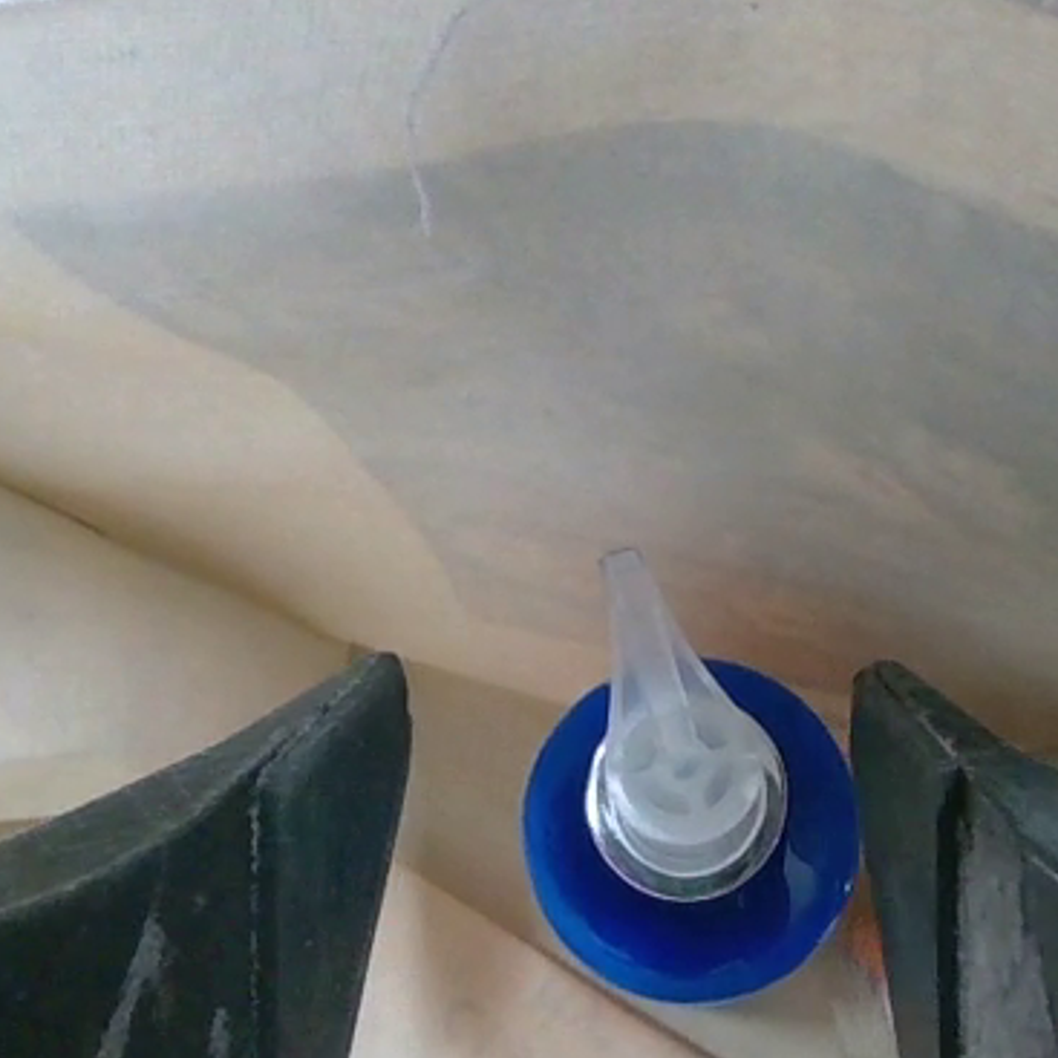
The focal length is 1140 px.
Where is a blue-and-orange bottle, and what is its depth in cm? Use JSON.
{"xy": [690, 825], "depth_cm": 14.1}
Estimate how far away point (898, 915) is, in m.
0.116
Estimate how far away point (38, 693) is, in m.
0.213
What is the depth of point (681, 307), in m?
0.130
